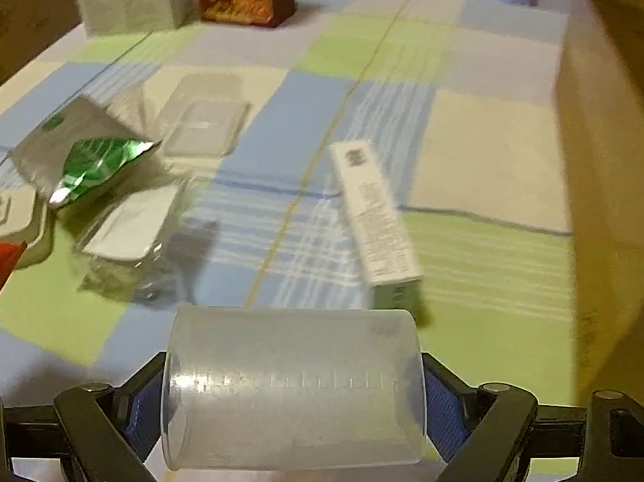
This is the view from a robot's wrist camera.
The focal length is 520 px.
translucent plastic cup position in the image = (293, 386)
